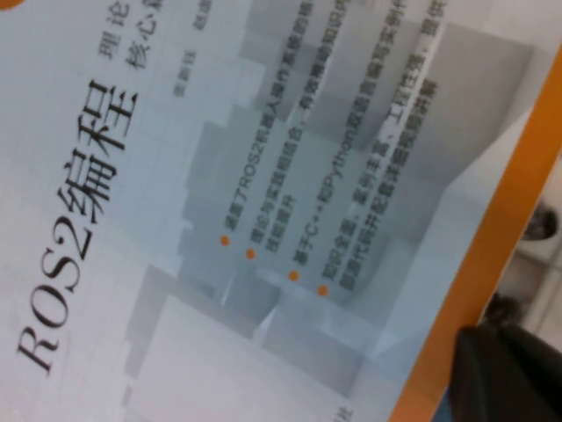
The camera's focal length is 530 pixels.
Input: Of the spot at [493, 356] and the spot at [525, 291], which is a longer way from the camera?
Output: the spot at [525, 291]
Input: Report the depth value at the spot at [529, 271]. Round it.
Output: 14 cm
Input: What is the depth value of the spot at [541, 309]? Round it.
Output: 14 cm
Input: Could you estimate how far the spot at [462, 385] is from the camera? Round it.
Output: 11 cm
